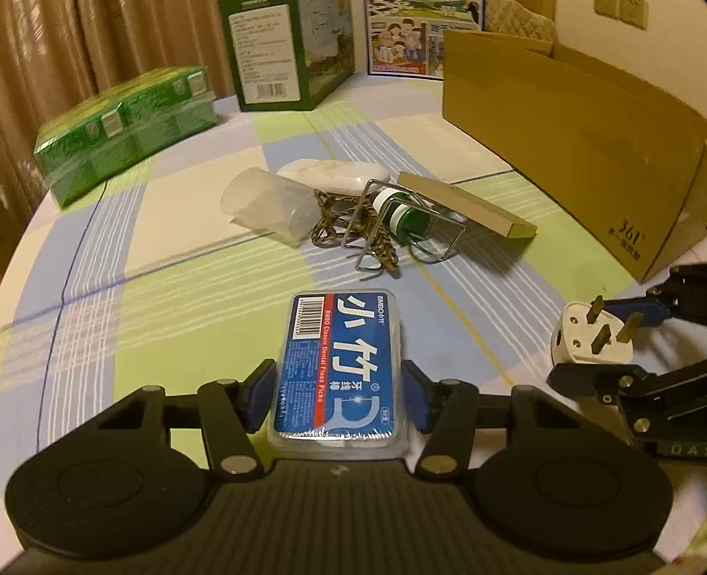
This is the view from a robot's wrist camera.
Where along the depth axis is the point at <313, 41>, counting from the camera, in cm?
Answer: about 39.6 cm
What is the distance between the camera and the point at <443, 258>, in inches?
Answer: about 9.1 in
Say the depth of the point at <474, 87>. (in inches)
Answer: about 12.9 in
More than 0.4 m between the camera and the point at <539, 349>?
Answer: no
